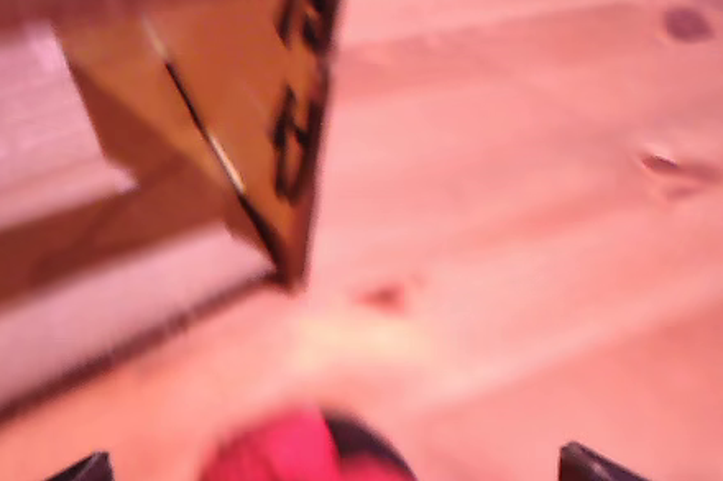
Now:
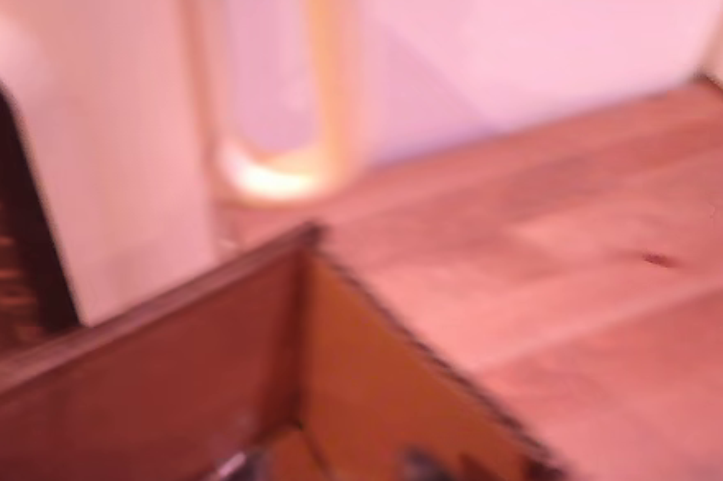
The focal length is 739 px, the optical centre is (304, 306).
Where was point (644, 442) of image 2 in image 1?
[541, 108]
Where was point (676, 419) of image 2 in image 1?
[576, 92]
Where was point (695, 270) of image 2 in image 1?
out of view
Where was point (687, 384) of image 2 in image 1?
[589, 68]
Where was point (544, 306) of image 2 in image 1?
[431, 0]
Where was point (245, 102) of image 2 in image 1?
out of view
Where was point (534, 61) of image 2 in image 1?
out of view
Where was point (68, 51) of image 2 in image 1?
out of view
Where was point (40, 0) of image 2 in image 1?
out of view
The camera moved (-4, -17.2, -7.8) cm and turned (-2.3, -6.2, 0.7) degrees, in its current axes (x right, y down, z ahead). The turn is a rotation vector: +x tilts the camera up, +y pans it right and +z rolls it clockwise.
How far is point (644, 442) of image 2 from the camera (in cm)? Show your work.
Same point in image 1: (541, 108)
Lens distortion: small
With the camera's turn undone = (541, 108) rotated by (2.3, 6.2, -0.7) degrees = (633, 63)
Parallax in y = 63 - 442 = -379 px
Pixels from centre = 63 - 306 = -243 px
Depth = (focal length × move down - pixels from centre × move ahead) / parallax = (739 × (-17.2) - (-243) × (-7.8)) / (-379) = (-12710.8 - 1895.4) / (-379) = -14606.2 / (-379) = 38.5 cm
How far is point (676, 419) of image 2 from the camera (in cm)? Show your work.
Same point in image 1: (576, 92)
Lens distortion: small
With the camera's turn undone = (576, 92) rotated by (2.3, 6.2, -0.7) degrees = (672, 44)
Parallax in y = 44 - 419 = -375 px
Pixels from centre = 44 - 306 = -262 px
Depth = (focal length × move down - pixels from centre × move ahead) / parallax = (739 × (-17.2) - (-262) × (-7.8)) / (-375) = (-12710.8 - 2043.6) / (-375) = -14754.4 / (-375) = 39.3 cm
